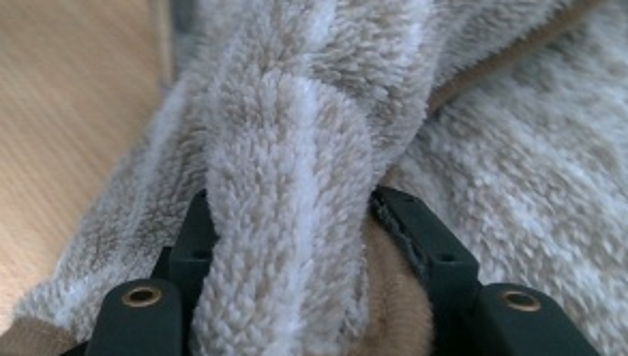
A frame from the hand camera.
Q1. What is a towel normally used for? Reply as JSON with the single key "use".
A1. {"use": "drying things"}

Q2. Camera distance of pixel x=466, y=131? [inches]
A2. Approximately 4.5 inches.

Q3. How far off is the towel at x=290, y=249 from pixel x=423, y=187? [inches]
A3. Approximately 1.9 inches.

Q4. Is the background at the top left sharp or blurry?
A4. The background at the top left is blurry.

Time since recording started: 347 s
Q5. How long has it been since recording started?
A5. 347 s

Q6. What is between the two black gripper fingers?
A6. A fold of the fluffy striped fabric is between the gripper fingers.

